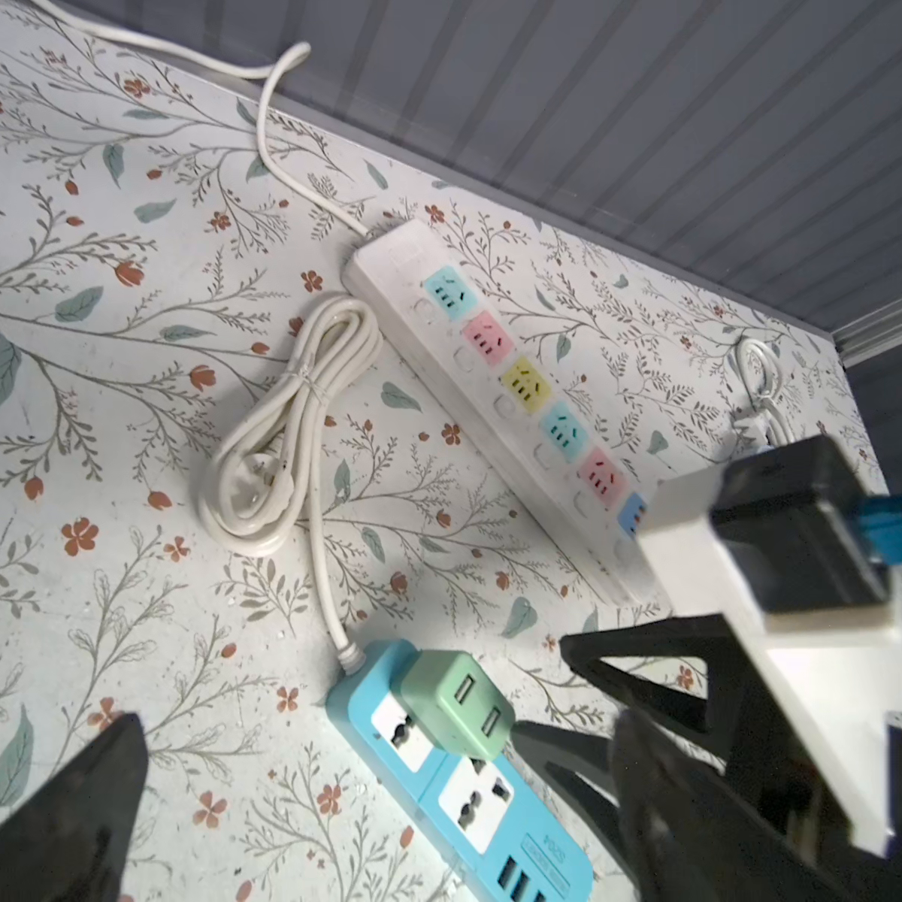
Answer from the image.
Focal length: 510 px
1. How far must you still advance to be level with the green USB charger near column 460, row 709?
roughly 8.8cm
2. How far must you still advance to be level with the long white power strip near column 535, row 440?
roughly 25.8cm
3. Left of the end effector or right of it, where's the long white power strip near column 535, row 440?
right
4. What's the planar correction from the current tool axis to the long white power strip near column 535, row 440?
right by 11.4cm and down by 6.5cm
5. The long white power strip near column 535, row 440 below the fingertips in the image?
no
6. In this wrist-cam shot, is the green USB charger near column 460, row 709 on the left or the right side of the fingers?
right
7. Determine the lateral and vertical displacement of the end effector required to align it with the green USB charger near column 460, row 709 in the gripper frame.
right by 3.8cm and down by 10.5cm
